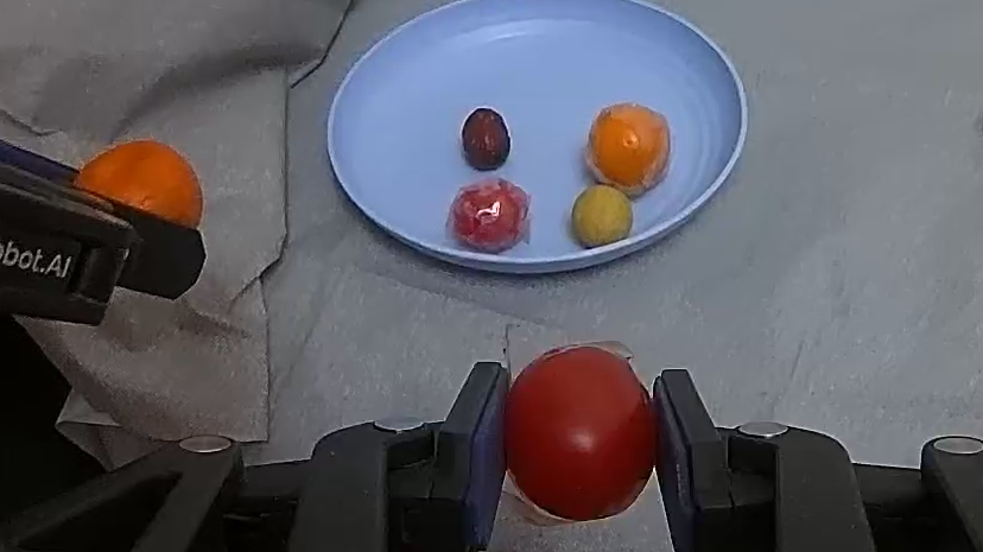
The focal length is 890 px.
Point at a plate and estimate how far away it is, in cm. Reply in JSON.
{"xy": [541, 57], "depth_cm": 46.4}
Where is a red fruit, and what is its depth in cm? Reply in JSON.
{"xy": [488, 213], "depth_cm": 36.2}
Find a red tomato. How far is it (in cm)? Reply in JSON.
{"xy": [581, 432], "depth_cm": 12.3}
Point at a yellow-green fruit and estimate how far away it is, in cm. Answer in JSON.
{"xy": [601, 213], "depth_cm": 36.8}
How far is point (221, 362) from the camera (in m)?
0.324
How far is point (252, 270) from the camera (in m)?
0.351
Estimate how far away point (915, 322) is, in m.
0.340
